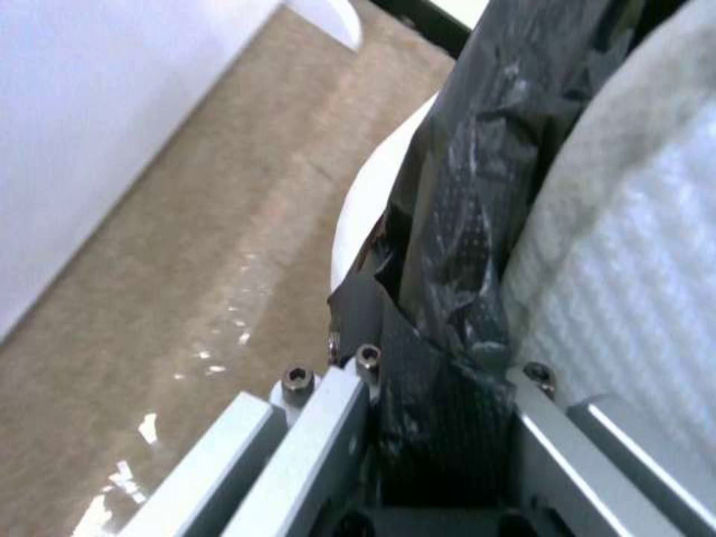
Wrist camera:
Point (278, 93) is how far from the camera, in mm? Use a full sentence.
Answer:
Point (278, 93) appears at a camera distance of 542 millimeters.
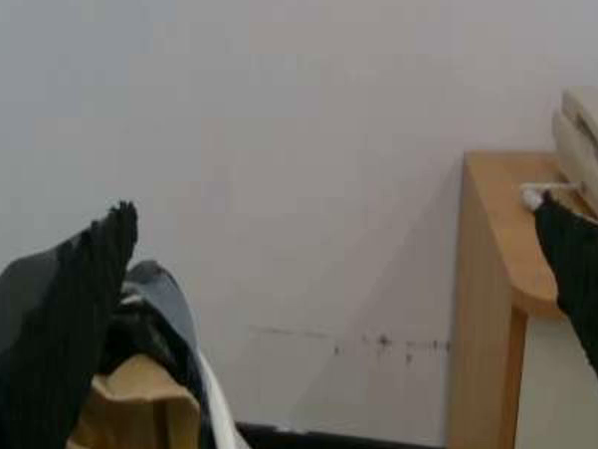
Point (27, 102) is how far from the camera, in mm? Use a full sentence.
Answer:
Point (27, 102) appears at a camera distance of 788 millimeters.
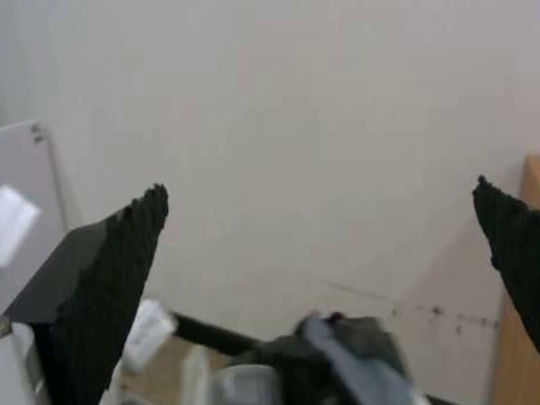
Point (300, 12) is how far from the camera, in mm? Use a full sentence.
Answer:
Point (300, 12) appears at a camera distance of 662 millimeters.
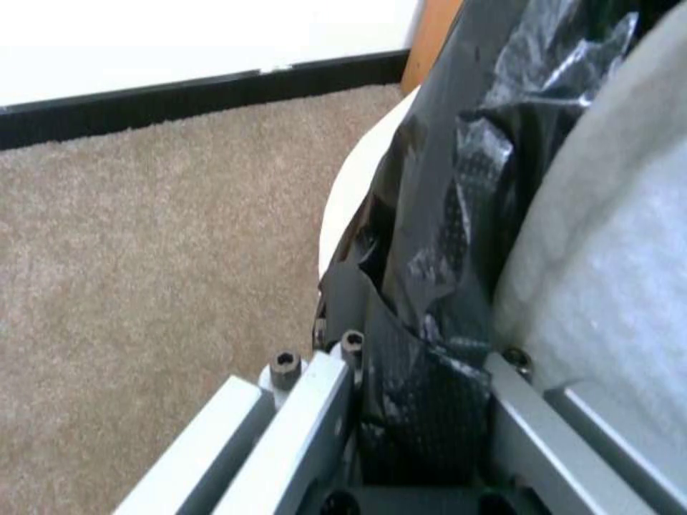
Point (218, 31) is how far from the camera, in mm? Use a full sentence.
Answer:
Point (218, 31) appears at a camera distance of 498 millimeters.
